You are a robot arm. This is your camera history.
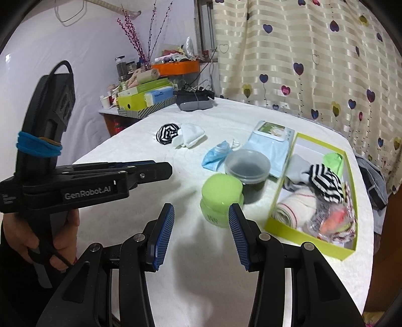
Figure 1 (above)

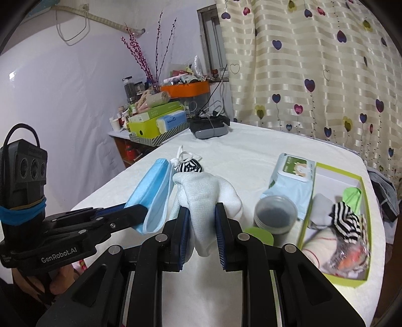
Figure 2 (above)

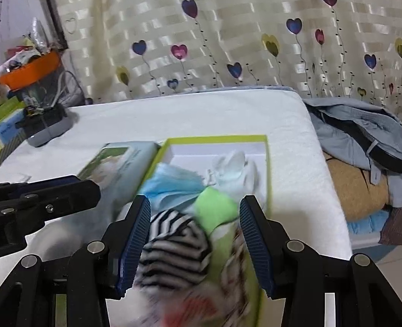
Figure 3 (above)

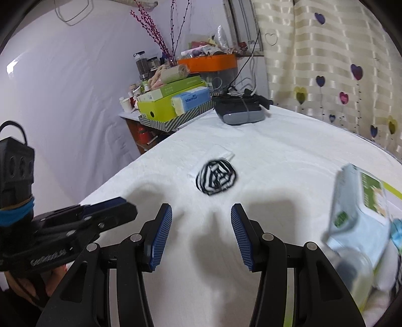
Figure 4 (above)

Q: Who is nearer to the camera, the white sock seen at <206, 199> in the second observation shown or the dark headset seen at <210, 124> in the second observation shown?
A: white sock
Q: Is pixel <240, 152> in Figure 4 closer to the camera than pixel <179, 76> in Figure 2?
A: Yes
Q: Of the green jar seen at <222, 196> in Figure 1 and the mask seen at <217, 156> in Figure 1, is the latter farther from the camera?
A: Yes
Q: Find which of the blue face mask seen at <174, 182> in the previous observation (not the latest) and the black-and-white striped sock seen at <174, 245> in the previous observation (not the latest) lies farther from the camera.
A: blue face mask
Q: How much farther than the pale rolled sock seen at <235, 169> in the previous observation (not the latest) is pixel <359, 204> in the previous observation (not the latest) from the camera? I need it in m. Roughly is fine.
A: 0.22
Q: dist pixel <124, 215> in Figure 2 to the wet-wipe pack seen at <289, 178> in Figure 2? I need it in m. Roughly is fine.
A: 0.26
